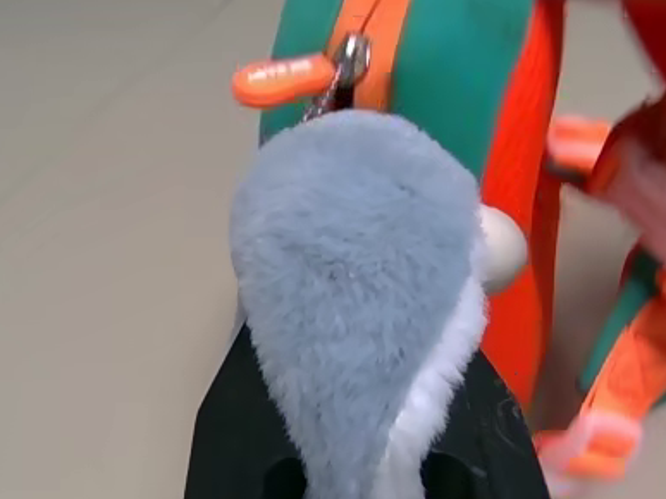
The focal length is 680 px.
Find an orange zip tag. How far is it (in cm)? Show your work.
Pixel: (272, 83)
Edge pixels: (232, 89), (336, 75)
Size in pixels = √((336 − 232)² + (89 − 75)²) = 105 px
Real size ≈ 3.0 cm
Distance = focal length × real size ÷ size in pixels = 680 × 3.0 ÷ 105 = 19.4 cm
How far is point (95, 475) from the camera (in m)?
0.35
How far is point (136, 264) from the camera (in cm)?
47.0
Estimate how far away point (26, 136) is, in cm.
61.6
